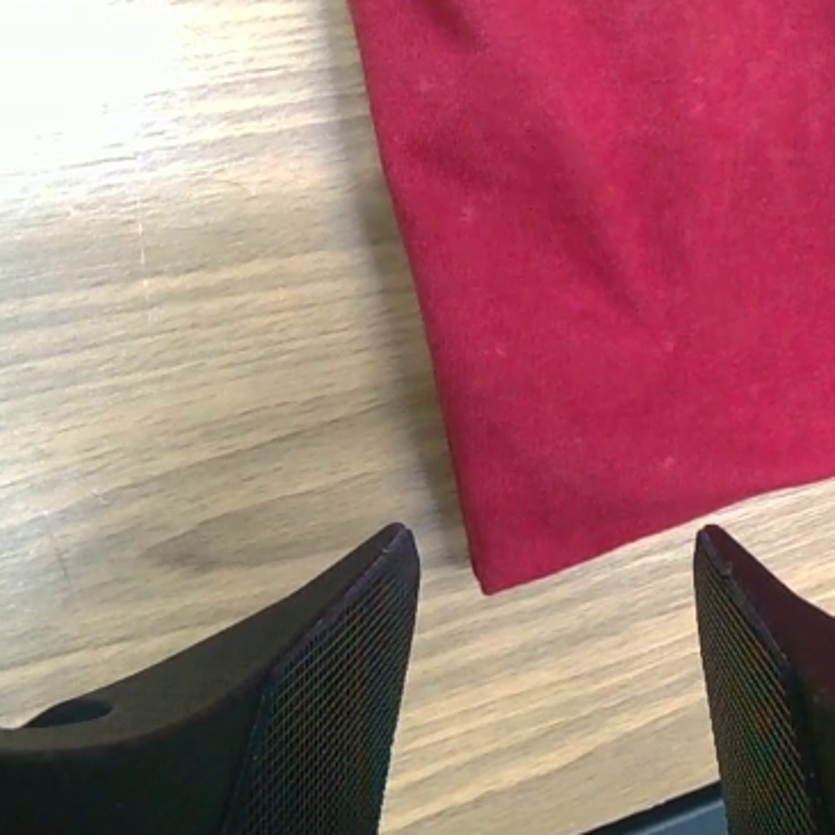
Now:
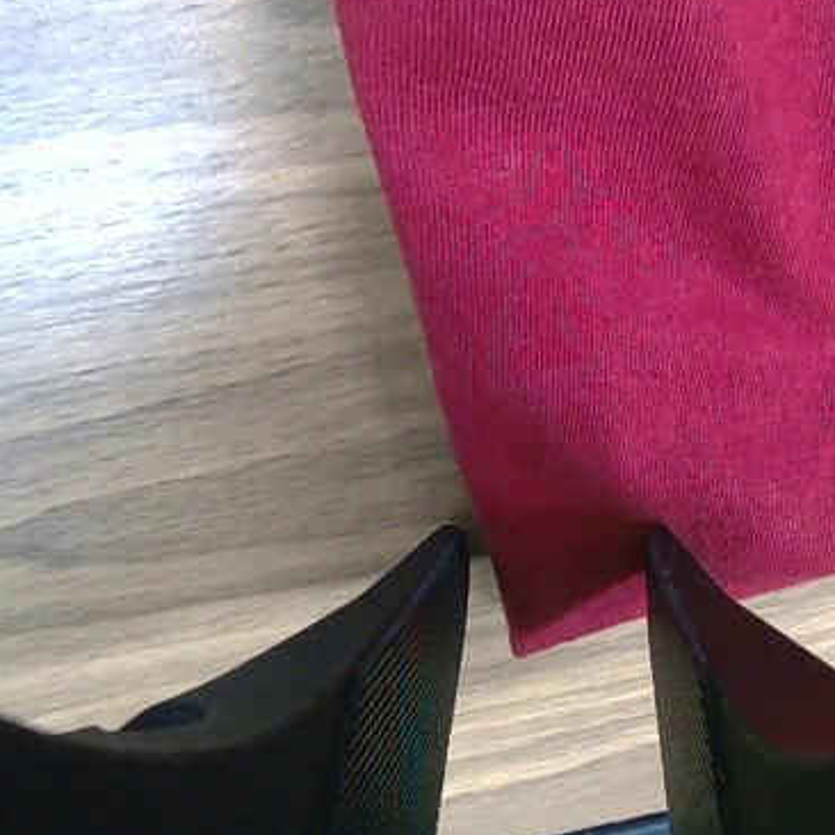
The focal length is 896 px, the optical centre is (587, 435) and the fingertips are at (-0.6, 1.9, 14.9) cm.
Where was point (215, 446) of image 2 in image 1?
[320, 467]
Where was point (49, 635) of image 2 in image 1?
[185, 635]
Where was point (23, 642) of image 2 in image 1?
[165, 642]
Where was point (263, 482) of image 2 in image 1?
[350, 495]
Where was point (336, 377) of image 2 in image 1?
[400, 413]
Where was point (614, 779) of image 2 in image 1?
[604, 773]
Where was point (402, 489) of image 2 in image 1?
[440, 498]
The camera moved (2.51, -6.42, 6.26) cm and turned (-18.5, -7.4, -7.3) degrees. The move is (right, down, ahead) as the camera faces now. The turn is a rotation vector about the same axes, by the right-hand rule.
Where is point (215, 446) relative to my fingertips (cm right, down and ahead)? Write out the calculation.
In image 1: (320, 467)
Lens distortion: small
Without the rotation = (320, 467) rotated by (18.5, 7.4, 7.3) degrees = (450, 146)
Disparity in y = 146 - 446 = -300 px
Pixels from centre = 146 - 435 = -289 px
Depth = (focal length * move down - pixels from centre * move ahead) / disparity = (896 * (-6.42) - (-289) * 6.26) / (-300) = (-5752.32 - (-1809.14)) / (-300) = -3943.18 / (-300) = 13.1 cm
Right of the camera = (x - centre x) * depth / focal length = (215 - 587) * 13.1 / 896 = -5.4 cm
Down from the camera = (y - centre y) * depth / focal length = (446 - 435) * 13.1 / 896 = 0.2 cm
From the fingertips = (right, down, depth) - fingertips = (-5.4, 0.2, 13.1) - (-0.6, 1.9, 14.9) = (-4.8, -1.7, -1.8) cm
Would closing now pinch that exact spot? no
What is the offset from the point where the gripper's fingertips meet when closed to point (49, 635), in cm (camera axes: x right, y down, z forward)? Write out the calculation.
In image 1: (185, 635)
Lens distortion: small
Without the rotation = (185, 635) rotated by (18.5, 7.4, 7.3) degrees = (318, 298)
Disparity in y = 298 - 635 = -337 px
Pixels from centre = 298 - 435 = -137 px
Depth = (focal length * move down - pixels from centre * move ahead) / disparity = (896 * (-6.42) - (-137) * 6.26) / (-337) = (-5752.32 - (-857.62)) / (-337) = -4894.7 / (-337) = 14.5 cm
Right of the camera = (x - centre x) * depth / focal length = (49 - 587) * 14.5 / 896 = -8.7 cm
Down from the camera = (y - centre y) * depth / focal length = (635 - 435) * 14.5 / 896 = 3.2 cm
From the fingertips = (right, down, depth) - fingertips = (-8.7, 3.2, 14.5) - (-0.6, 1.9, 14.9) = (-8.1, 1.3, -0.4) cm
Would closing now pinch that exact spot? no
